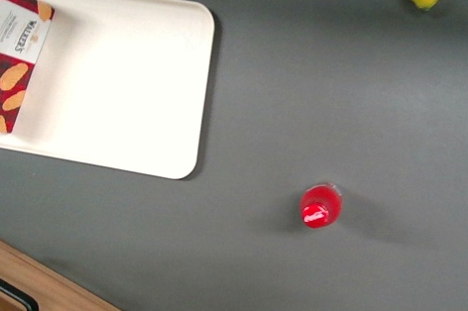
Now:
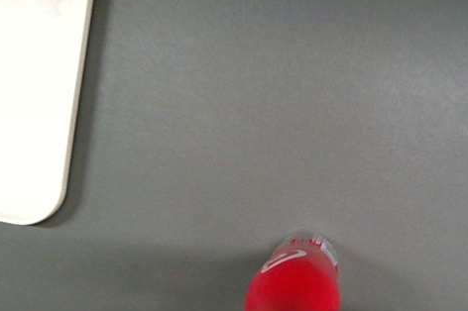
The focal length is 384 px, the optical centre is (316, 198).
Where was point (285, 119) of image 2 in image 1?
[314, 120]
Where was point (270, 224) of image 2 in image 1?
[306, 177]
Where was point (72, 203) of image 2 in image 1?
[199, 167]
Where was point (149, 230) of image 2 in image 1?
[241, 180]
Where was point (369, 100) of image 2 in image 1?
[360, 110]
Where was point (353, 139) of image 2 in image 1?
[351, 131]
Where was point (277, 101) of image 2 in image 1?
[310, 111]
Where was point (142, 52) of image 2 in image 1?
[237, 84]
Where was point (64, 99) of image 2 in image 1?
[196, 109]
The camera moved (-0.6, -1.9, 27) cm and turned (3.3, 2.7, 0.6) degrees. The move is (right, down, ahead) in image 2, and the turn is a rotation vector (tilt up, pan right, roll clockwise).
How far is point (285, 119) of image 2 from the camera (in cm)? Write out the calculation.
In image 1: (314, 120)
Lens distortion: small
Without the rotation = (314, 120) rotated by (-3.3, -2.7, -0.6) degrees = (295, 143)
Shift in y = 143 - 119 = 24 px
Pixels from centre = 143 - 198 = -55 px
Depth = (focal length · move down - pixels from centre · move ahead) / shift = (384 · (-1.9) - (-55) · 27) / 24 = (-729.6 - (-1485)) / 24 = 755.4 / 24 = 31.5 cm
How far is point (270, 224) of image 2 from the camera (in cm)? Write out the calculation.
In image 1: (306, 177)
Lens distortion: small
Without the rotation = (306, 177) rotated by (-3.3, -2.7, -0.6) degrees = (288, 199)
Shift in y = 199 - 224 = -25 px
Pixels from centre = 199 - 198 = 1 px
Depth = (focal length · move down - pixels from centre · move ahead) / shift = (384 · (-1.9) - 1 · 27) / (-25) = (-729.6 - 27) / (-25) = -756.6 / (-25) = 30.3 cm
